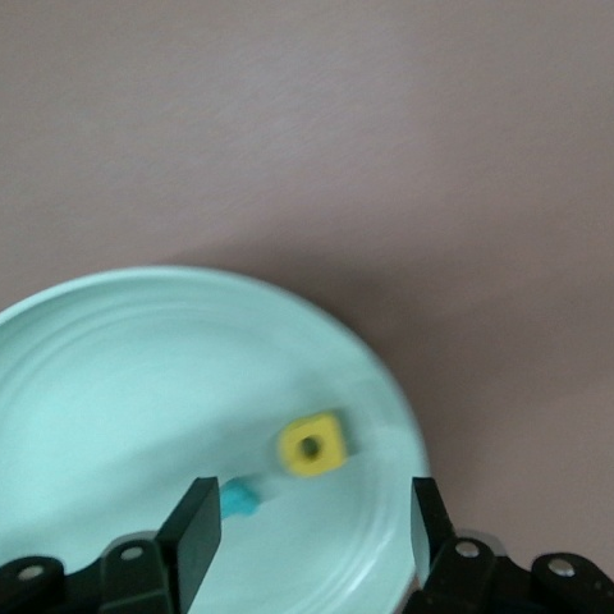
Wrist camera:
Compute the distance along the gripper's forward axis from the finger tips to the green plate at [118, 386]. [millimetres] approximately 36 millimetres
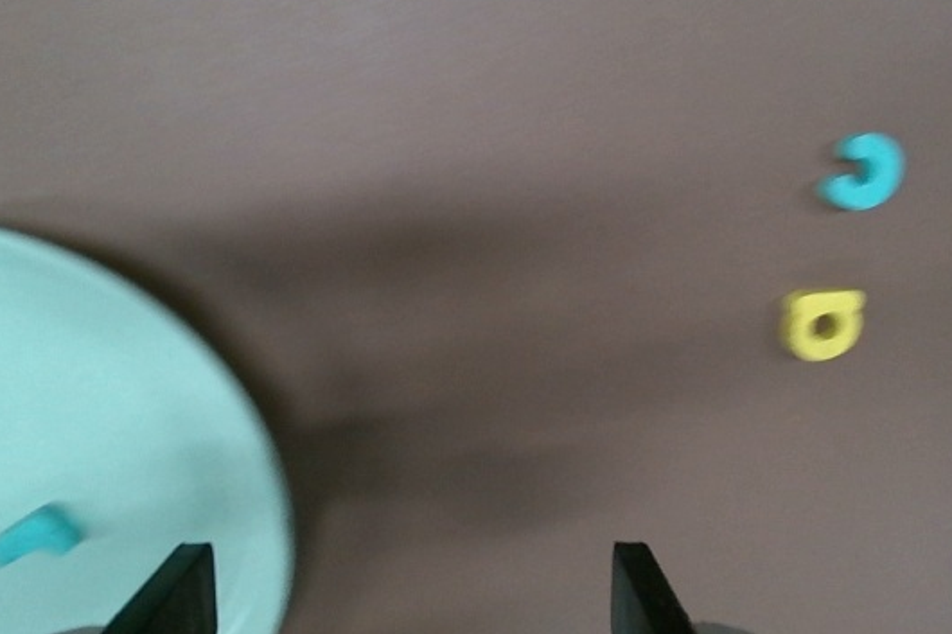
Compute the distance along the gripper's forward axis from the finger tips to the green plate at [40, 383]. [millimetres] approximately 54 millimetres
